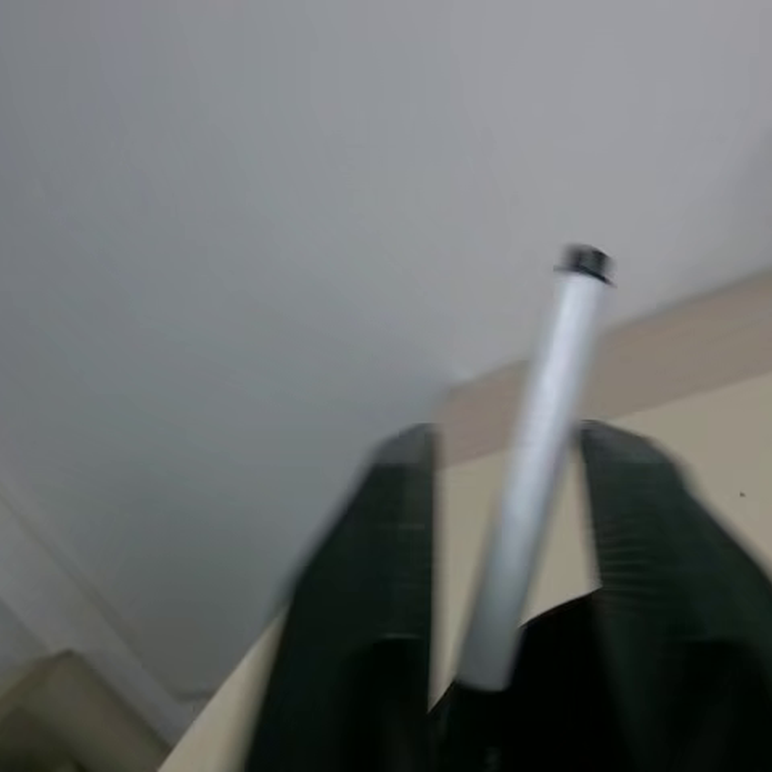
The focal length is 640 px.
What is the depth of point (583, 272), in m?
0.107
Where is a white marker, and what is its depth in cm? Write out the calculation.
Location: (555, 370)
Opposite edges: (476, 689), (591, 247)
Size in pixels = √((591 − 476)² + (689 − 247)²) = 457 px
Physical size ≈ 7.4 cm
Depth = focal length × physical size / size in pixels = 640 × 7.4 / 457 = 10.4 cm
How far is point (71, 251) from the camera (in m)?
0.867
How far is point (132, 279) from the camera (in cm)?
85.3
